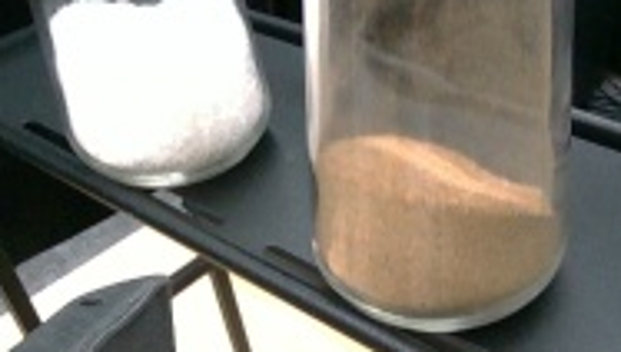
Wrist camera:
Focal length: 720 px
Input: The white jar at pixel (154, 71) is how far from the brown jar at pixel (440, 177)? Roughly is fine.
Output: 10 cm
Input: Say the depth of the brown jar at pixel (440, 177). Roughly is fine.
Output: 15 cm
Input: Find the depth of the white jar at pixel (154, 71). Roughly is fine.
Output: 22 cm
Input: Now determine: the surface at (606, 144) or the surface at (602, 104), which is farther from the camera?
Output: The surface at (602, 104)
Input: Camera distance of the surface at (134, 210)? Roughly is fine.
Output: 23 cm
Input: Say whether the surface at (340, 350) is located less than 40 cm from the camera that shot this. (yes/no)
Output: No
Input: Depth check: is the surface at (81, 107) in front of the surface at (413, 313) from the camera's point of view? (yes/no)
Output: No
